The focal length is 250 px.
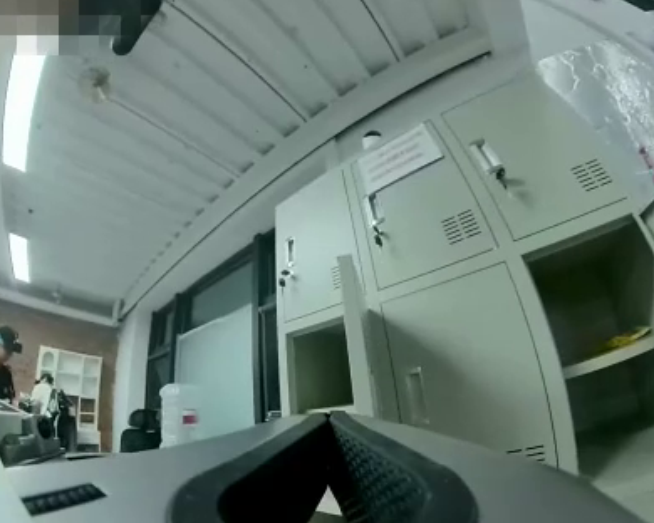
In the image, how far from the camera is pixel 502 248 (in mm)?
418

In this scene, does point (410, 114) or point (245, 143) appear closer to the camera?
point (410, 114)

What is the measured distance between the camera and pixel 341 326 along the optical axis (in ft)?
2.063

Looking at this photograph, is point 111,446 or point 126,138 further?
point 111,446

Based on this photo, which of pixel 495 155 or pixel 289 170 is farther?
pixel 289 170

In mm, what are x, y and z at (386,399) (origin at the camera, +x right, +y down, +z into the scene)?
(117, 268, 444)

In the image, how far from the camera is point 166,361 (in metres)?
2.727

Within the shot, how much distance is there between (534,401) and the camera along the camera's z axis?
0.295 meters

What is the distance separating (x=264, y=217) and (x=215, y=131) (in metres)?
0.756

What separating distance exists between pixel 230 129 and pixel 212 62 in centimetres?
48.2

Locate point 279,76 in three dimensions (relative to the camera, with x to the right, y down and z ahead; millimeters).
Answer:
(-289, -1139, 1383)

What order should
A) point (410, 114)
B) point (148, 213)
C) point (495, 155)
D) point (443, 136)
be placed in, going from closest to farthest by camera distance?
point (495, 155) → point (443, 136) → point (410, 114) → point (148, 213)

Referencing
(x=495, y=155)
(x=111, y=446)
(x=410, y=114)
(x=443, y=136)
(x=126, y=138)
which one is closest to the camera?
(x=495, y=155)

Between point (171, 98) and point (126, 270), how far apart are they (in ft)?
8.334

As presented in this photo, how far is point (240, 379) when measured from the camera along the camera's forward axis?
185.9 centimetres

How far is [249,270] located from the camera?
7.649 feet

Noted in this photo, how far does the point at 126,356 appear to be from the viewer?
3.050 meters

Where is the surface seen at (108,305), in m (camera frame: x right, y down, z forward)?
(-3.740, 0.675, 3.513)

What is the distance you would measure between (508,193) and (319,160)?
1395 mm

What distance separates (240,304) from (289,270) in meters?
1.683

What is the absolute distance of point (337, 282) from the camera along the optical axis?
62.4cm

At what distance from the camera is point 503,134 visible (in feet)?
1.595

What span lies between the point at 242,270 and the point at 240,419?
1354 millimetres
